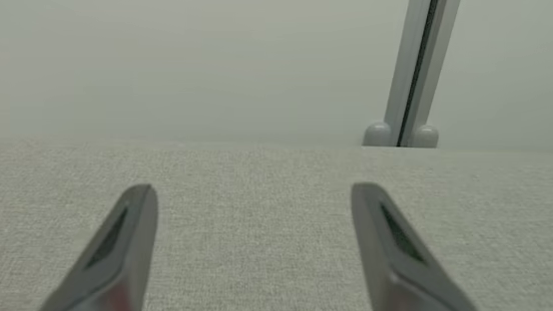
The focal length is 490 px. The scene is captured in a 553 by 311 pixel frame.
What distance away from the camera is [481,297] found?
0.824 feet

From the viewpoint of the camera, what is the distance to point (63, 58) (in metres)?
0.669

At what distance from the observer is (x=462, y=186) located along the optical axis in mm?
357

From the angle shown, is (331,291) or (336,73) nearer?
(331,291)

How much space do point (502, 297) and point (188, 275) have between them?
162mm

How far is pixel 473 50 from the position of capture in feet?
2.286

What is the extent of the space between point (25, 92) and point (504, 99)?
699 millimetres

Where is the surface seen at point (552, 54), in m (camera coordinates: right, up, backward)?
(0.394, 0.145, -0.704)

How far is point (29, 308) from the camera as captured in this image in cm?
22.7

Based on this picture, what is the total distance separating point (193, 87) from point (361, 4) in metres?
0.258

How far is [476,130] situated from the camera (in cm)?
76.0

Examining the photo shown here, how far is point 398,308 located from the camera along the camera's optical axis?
3.08 inches

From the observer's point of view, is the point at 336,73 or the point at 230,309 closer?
the point at 230,309

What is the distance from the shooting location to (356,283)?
0.836 ft

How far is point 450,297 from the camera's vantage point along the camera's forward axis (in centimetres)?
7.5

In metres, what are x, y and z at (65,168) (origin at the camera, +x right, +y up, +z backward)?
(-0.153, -0.010, -0.351)

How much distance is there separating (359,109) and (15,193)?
520 mm

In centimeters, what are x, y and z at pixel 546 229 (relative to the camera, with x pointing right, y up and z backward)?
(17.0, -4.7, -30.9)

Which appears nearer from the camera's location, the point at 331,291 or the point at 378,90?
the point at 331,291

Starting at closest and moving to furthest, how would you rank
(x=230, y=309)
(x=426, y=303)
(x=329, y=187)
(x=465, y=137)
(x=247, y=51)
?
(x=426, y=303), (x=230, y=309), (x=329, y=187), (x=247, y=51), (x=465, y=137)

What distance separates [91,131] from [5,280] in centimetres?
51.3

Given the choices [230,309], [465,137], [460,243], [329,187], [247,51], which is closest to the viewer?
[230,309]

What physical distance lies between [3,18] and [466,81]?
2.122 ft
